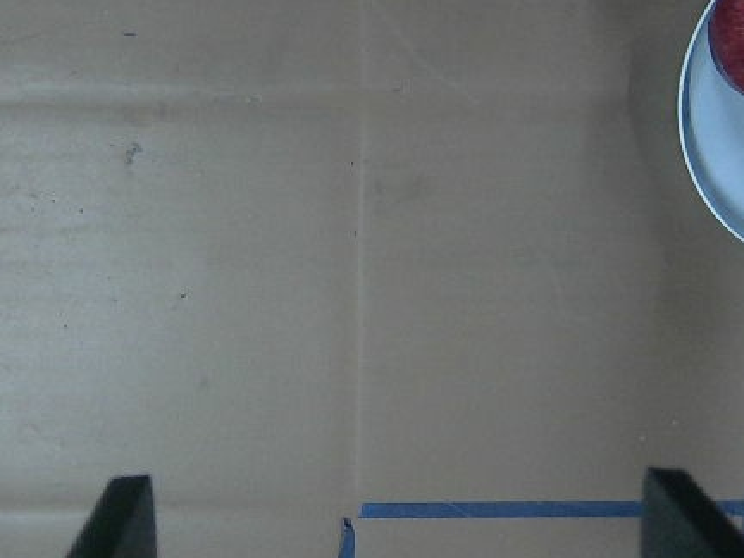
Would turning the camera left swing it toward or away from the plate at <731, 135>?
away from
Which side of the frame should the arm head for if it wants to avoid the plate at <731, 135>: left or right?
left
